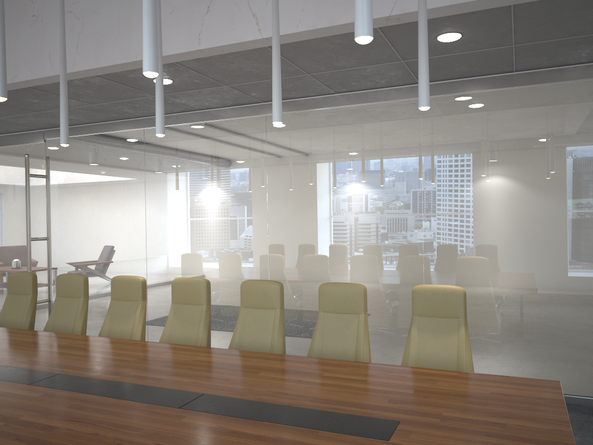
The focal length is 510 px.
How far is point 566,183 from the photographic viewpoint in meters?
5.34

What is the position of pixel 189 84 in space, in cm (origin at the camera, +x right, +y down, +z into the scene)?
(-120, -154, 574)

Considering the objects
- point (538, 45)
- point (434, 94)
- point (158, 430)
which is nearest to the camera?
point (158, 430)

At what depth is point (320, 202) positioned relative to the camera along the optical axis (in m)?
6.43

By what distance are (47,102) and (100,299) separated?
3.04 metres

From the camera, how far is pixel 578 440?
4.47 metres

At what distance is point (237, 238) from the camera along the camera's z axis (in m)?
6.91

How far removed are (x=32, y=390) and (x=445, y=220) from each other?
4.36 metres

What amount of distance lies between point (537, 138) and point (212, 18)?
3541mm

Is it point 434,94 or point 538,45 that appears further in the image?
point 434,94

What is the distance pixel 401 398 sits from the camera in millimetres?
3031

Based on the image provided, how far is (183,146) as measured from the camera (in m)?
7.24

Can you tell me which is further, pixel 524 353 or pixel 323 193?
pixel 323 193

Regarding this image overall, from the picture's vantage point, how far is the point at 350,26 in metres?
4.08

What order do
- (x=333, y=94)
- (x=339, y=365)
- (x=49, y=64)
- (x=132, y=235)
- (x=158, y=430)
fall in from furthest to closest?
(x=132, y=235)
(x=333, y=94)
(x=49, y=64)
(x=339, y=365)
(x=158, y=430)

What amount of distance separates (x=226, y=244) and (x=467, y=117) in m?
3.45

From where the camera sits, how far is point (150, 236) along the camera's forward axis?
749 centimetres

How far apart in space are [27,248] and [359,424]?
7.28 meters

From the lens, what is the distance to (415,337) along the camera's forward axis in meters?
4.23

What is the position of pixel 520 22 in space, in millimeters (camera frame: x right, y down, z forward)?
(1785, -1591, 4095)

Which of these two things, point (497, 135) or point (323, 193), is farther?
point (323, 193)

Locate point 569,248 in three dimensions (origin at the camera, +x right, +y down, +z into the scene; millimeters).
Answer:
(2836, 274, 5334)

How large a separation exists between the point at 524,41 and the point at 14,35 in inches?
202
